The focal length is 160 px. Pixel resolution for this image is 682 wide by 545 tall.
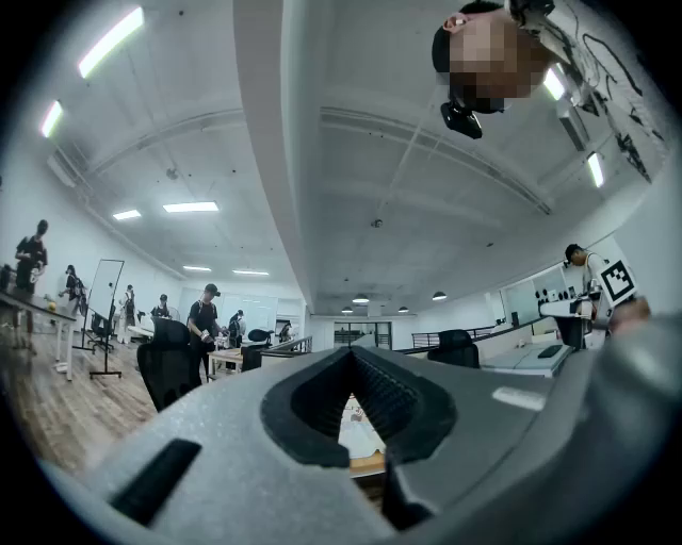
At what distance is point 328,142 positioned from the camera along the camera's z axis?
1926mm

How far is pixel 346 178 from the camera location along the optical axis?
2520 millimetres

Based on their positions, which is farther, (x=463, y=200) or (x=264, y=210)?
(x=264, y=210)

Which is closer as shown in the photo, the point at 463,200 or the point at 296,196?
the point at 296,196

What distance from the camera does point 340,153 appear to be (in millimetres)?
2104

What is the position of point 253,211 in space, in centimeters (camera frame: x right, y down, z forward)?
(-214.3, -132.3, 325.4)

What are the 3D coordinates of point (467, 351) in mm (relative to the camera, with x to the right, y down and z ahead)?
(1059, 732, 1131)

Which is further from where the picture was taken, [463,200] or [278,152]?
[463,200]

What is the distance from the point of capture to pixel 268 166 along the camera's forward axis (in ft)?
2.93

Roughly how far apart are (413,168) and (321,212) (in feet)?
6.42

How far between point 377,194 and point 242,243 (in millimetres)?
4128

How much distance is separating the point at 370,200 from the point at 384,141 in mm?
1188

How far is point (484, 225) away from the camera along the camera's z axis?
3327mm

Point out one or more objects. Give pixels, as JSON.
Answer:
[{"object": "shirt", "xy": [361, 426]}]

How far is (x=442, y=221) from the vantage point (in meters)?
3.40

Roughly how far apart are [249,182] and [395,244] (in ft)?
12.36

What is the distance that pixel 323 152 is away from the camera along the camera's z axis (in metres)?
2.08

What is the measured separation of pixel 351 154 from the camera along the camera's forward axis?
2127 mm
